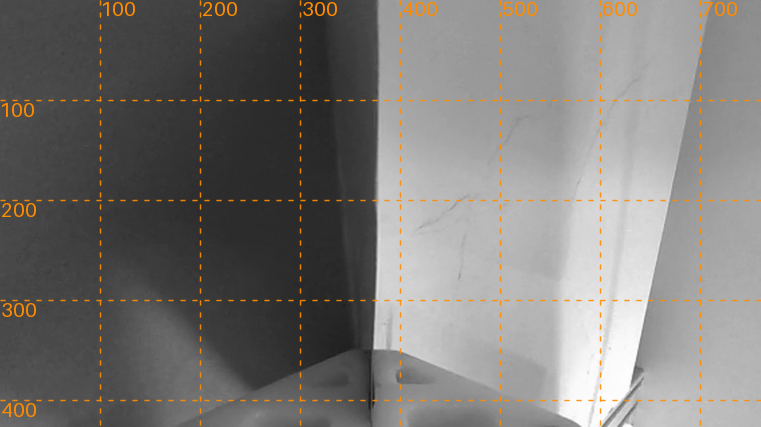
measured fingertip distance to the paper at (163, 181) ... 6.0cm
